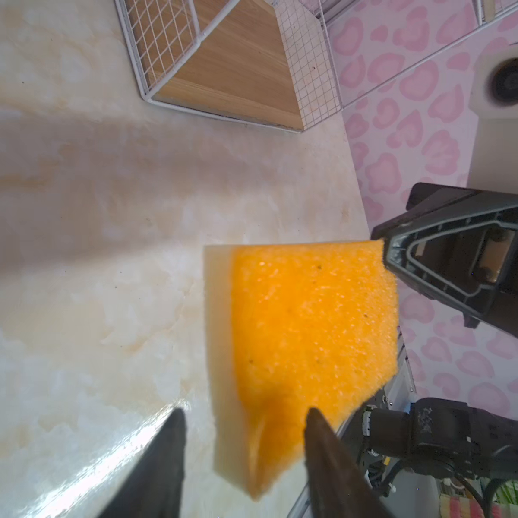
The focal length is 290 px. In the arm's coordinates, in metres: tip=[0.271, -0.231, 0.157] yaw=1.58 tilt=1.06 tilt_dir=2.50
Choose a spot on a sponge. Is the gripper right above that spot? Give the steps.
Sponge: pixel (302, 304)
Spot straight below the gripper: (72, 391)
Error right in the picture ≈ 0.014 m
Error up in the picture ≈ 0.037 m
Picture right, in the arm's axes = (cos(yaw), sin(yaw)) = (cos(1.58), sin(1.58)) = (-0.009, 1.000)
Picture up, in the arm's axes = (-sin(yaw), cos(yaw)) = (-1.000, -0.009)
Move = error right × picture right + error up × picture up = 0.014 × (-0.009, 1.000) + 0.037 × (-1.000, -0.009) = (-0.037, 0.014) m
Target = tip + move = (0.271, -0.231) + (-0.037, 0.014) = (0.234, -0.217) m
Length of the move = √((-0.037)² + 0.014²) = 0.040 m
Lined up (within 0.02 m)? 0.040 ≥ 0.02, so no
